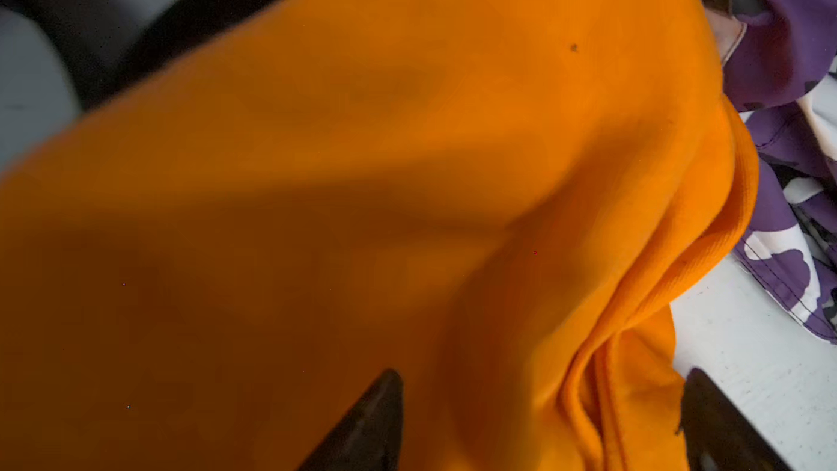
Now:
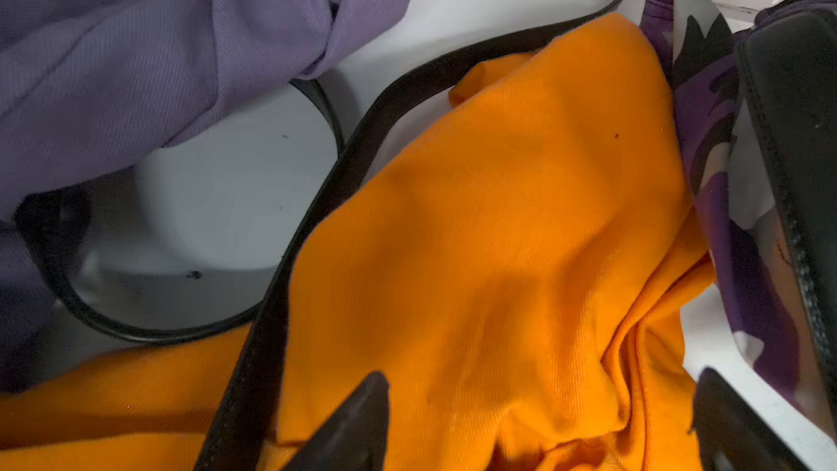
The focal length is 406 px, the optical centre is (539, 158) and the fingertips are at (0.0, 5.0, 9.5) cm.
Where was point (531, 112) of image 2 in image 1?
[398, 21]
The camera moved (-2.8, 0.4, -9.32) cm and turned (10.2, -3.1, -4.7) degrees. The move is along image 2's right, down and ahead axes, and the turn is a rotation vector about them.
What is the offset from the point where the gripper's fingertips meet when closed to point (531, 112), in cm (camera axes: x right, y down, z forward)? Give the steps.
In image 1: (398, 21)
Lens distortion: small
Corrected for the turn = (398, 21) rotated by (-10.2, 3.1, 4.7) degrees = (436, 90)
Disparity in x = 436 - 531 = -95 px
Pixels from centre = 436 - 539 = -103 px
Depth = (focal length · move right - pixels from centre · move ahead) / disparity = (406 · (-2.8) - (-103) · (-9.32)) / (-95) = (-1136.8 - 959.96) / (-95) = -2096.76 / (-95) = 22.1 cm
Right of the camera ≈ -0.4 cm
Down from the camera ≈ -2.3 cm
From the fingertips = (right, down, depth) - fingertips = (-0.4, -2.3, 22.1) - (0.0, 5.0, 9.5) = (-0.4, -7.3, 12.6) cm
Would the fingertips close on that exact spot? no
